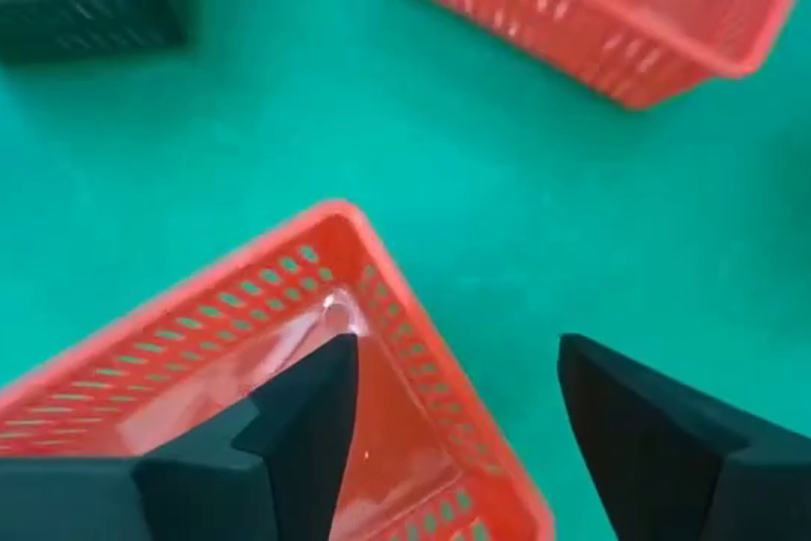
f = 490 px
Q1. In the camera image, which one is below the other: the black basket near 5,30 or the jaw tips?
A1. The jaw tips.

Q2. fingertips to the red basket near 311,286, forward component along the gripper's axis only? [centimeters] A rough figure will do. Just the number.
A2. 7

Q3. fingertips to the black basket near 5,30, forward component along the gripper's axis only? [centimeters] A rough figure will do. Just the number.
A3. 10

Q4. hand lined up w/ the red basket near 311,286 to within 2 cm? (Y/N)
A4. N.

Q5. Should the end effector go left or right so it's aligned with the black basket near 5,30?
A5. left

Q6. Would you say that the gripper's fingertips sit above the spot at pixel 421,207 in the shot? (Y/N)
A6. N.

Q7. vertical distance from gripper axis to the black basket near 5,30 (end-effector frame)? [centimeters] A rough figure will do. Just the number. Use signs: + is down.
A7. -8

